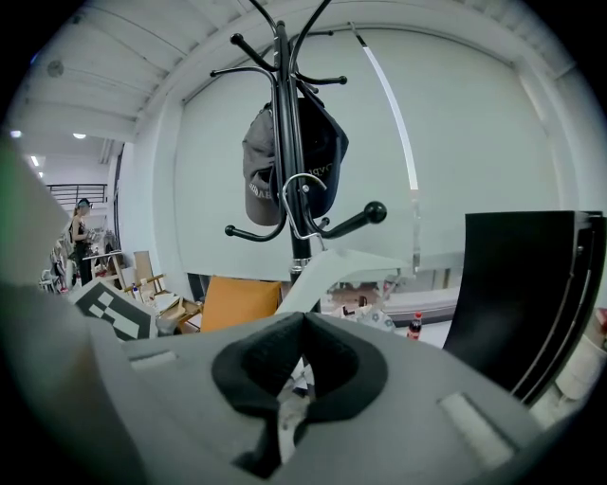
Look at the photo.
distance from camera to point [266, 128]? [meters] Just the number.
0.253
Which one is farther, camera-wise: point [198, 260] or point [260, 249]?
point [198, 260]
How far does the camera sit from point [209, 125]? [meters] Just the number.
0.815
does the camera sit more than 2m from point [174, 210]
no
